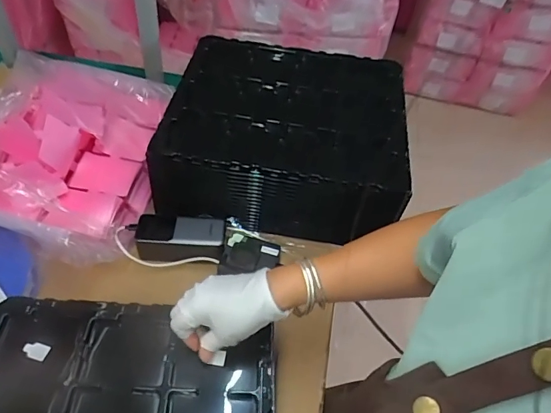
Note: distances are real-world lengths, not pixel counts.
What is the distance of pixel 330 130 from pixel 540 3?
1.95m

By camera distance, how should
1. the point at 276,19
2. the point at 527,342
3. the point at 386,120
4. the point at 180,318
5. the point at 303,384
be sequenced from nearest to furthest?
the point at 527,342 → the point at 180,318 → the point at 303,384 → the point at 386,120 → the point at 276,19

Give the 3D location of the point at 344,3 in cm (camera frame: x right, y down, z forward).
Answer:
(24.9, -75.5, 172.0)

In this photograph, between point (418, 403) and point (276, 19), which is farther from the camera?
point (276, 19)

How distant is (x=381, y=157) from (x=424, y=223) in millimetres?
188

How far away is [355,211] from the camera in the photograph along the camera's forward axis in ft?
2.36

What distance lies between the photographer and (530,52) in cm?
224.7

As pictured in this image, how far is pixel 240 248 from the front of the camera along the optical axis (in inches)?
24.38

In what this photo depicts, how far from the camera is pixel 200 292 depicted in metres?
0.47

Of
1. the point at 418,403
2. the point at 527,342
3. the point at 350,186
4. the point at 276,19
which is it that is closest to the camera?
the point at 527,342

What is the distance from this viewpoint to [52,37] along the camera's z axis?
1.98 meters

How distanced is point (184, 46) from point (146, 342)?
1.98 metres

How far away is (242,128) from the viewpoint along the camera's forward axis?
688mm

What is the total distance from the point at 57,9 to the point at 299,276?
1.89 m

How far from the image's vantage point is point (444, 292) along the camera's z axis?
0.956 feet

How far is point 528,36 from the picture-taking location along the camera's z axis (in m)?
2.19

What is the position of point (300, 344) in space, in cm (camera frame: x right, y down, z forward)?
(3.2, 18.2, 56.2)

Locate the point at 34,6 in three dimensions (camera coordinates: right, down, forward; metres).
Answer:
(-1.040, -0.853, 1.861)

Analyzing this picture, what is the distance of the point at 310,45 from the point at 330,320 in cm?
154.3

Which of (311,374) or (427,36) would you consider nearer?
(311,374)

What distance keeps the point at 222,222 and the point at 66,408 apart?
31.4cm

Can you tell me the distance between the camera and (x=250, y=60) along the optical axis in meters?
0.82
